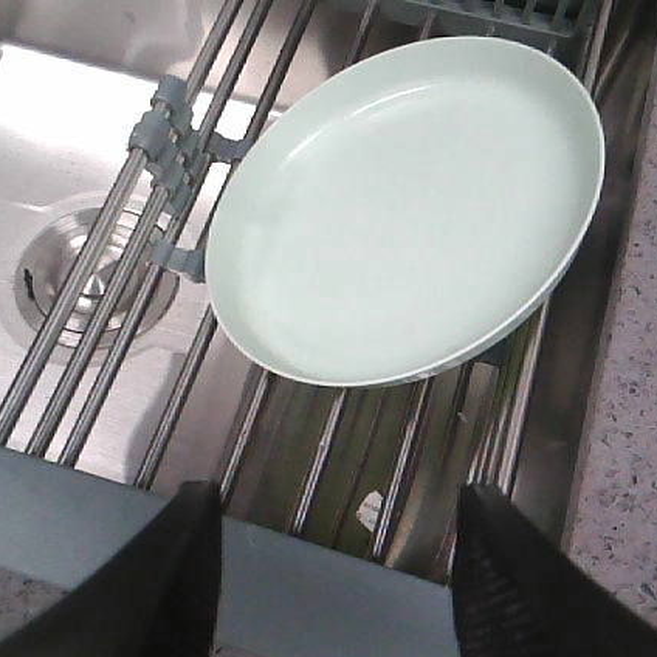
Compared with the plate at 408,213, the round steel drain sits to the left in the photo.
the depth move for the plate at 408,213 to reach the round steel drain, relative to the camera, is farther
